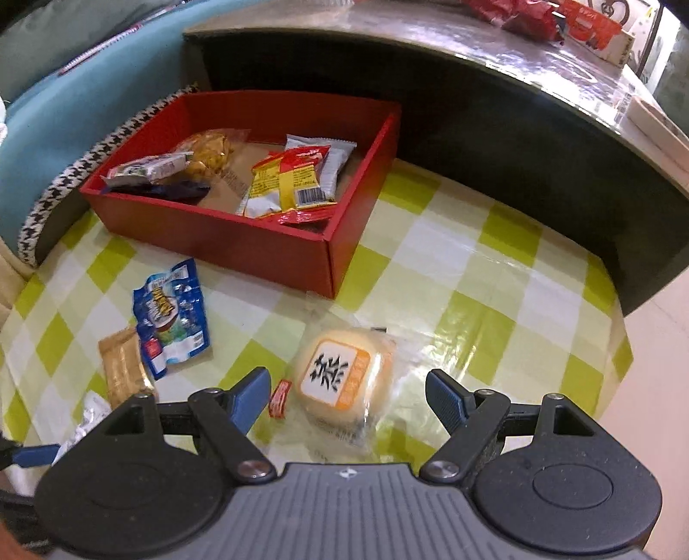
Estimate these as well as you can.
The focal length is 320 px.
**For the spot at (85, 228) and the spot at (72, 295), whose distance to the camera is larger?**
Checking the spot at (85, 228) against the spot at (72, 295), the farther from the camera turns out to be the spot at (85, 228).

**Work out how far the spot at (122, 103) is from the camera's viewpoint.**
The estimated depth of the spot at (122, 103) from the camera is 262 mm.

**What's the range from the camera to the spot at (606, 294)?**
From the viewpoint of this photo, the spot at (606, 294) is 226 mm away.

